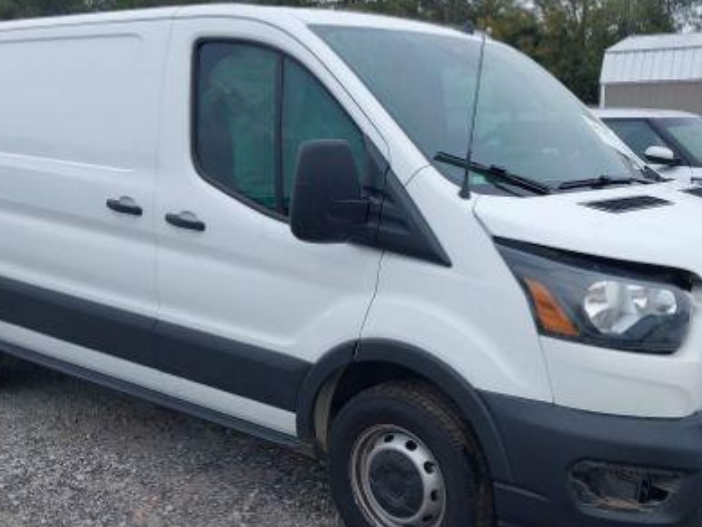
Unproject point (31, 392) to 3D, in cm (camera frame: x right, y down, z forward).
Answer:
(-203, 82, 613)

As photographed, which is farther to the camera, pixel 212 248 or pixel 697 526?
pixel 212 248

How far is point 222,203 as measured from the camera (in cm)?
413

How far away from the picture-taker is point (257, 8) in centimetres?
418

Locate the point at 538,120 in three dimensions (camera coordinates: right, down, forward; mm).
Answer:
(826, -630, 4312)

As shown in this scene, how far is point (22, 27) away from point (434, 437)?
10.6ft

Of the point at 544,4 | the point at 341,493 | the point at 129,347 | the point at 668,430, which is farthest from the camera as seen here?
the point at 544,4

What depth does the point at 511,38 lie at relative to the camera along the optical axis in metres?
42.0

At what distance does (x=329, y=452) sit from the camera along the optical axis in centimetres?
397

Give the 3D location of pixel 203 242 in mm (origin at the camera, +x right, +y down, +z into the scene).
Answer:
(-642, -89, 4221)

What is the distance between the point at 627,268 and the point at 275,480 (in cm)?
221

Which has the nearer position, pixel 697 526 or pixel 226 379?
pixel 697 526

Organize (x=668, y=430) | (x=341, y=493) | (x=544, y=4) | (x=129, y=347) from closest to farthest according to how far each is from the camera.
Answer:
(x=668, y=430) < (x=341, y=493) < (x=129, y=347) < (x=544, y=4)

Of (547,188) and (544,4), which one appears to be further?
(544,4)

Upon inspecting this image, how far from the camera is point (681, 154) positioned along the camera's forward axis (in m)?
9.59

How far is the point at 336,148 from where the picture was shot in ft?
11.5

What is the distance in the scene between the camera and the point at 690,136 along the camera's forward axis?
9.88 metres

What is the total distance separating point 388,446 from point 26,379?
3.46 metres

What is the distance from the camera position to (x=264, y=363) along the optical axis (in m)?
4.09

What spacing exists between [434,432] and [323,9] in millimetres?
1963

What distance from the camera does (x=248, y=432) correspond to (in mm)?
4325

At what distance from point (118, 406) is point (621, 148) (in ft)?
10.7

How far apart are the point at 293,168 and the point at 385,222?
0.55 m
